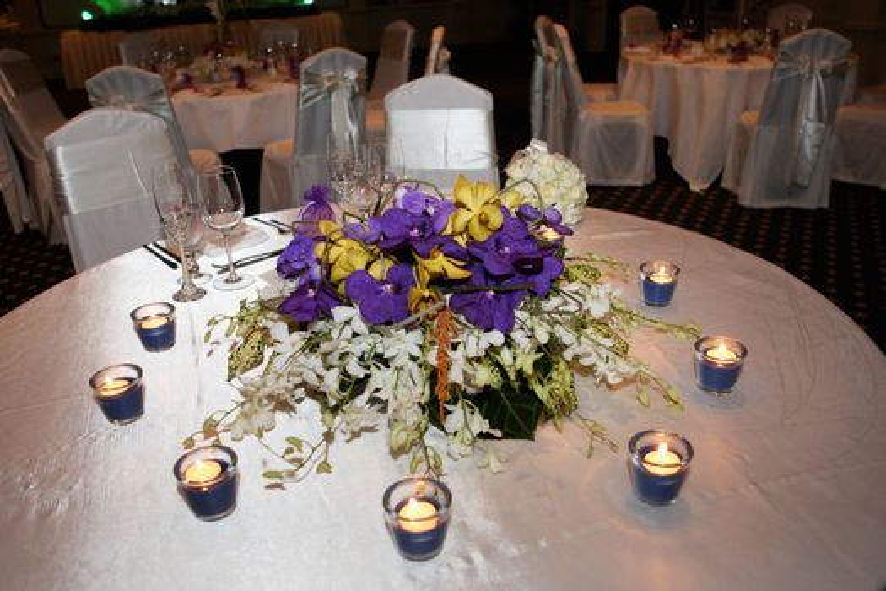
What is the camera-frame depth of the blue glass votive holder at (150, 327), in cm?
146.6
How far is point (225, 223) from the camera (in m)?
1.68
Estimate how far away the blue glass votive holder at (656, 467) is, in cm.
101.3
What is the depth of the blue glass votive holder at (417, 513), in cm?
93.6
